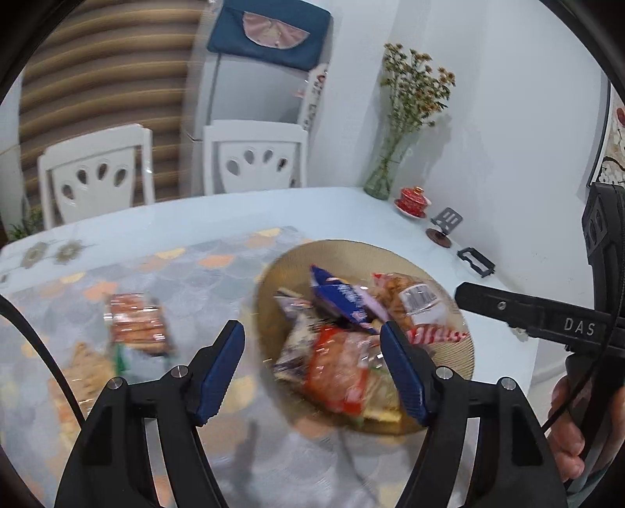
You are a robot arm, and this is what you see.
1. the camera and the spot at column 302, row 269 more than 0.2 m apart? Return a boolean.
True
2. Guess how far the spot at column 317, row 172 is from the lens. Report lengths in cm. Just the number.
87.3
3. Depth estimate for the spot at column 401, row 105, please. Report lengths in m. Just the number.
0.605
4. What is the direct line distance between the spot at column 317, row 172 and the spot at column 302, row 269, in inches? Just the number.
26.5
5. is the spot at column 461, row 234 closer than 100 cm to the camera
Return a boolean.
True
